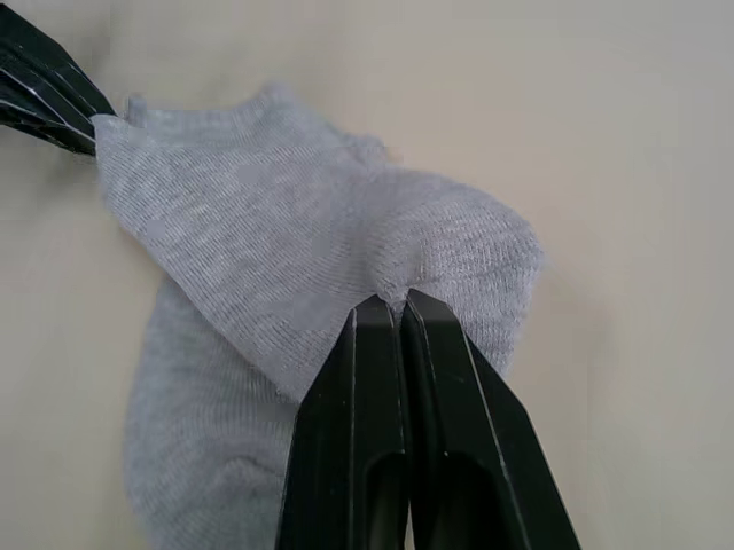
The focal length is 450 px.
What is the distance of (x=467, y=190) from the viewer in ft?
0.383

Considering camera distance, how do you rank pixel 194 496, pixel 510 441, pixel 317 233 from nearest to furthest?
pixel 510 441 < pixel 194 496 < pixel 317 233

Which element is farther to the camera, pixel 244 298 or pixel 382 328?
pixel 244 298

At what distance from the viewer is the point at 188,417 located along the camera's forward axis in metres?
0.110

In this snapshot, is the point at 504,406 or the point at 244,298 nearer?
the point at 504,406

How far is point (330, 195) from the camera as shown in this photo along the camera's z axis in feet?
0.477

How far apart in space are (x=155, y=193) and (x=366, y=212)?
6.9cm

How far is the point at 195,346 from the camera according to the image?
12.4cm

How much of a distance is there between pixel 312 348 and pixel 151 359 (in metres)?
0.051

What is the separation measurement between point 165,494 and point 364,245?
0.074m

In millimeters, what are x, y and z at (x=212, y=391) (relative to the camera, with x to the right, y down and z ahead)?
(-38, 30, 113)

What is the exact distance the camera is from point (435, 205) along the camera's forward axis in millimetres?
110

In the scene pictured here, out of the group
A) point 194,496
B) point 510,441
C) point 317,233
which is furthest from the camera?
point 317,233

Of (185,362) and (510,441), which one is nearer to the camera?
(510,441)

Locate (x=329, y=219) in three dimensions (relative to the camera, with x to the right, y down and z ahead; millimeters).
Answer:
(-10, -16, 138)

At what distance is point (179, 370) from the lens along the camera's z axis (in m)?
0.121

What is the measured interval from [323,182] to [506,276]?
7.2 centimetres

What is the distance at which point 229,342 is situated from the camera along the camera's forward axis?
117mm

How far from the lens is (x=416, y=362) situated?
0.069 metres

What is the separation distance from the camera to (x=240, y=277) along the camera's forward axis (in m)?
0.127

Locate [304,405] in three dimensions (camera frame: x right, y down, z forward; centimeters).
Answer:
(-0.9, 2.0, 6.6)

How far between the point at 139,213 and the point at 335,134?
75 millimetres

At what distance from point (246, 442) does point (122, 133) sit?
11.5cm
